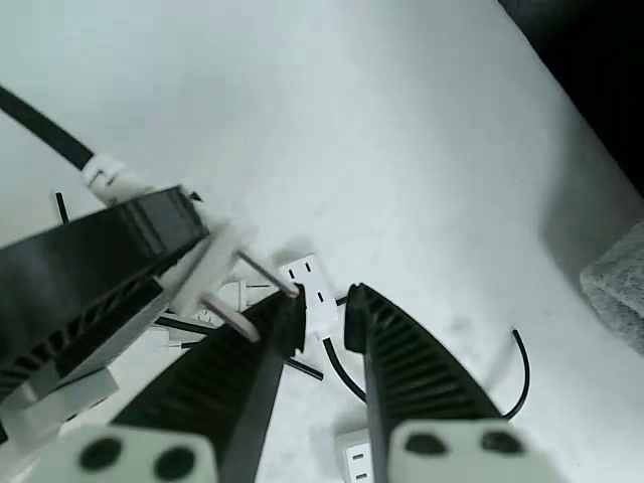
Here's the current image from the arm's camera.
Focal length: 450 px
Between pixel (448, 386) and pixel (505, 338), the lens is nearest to pixel (448, 386).
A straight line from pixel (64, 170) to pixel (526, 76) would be 37.7 cm long.
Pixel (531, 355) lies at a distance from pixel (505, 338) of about 2.3 cm.
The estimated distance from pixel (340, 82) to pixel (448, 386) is 31.8 cm.
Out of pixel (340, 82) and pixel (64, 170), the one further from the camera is pixel (340, 82).
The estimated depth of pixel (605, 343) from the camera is 35.1 cm.
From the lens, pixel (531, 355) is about 33.9 cm away.
